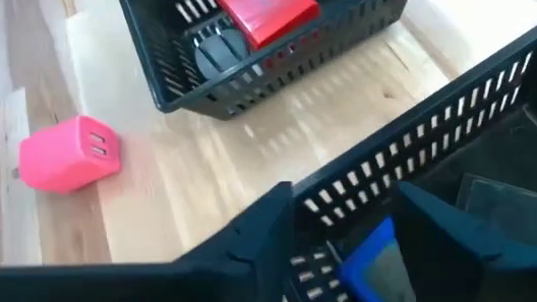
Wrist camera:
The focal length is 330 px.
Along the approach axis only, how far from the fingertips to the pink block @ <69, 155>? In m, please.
0.07

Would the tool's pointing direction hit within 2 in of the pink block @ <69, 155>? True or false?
False.

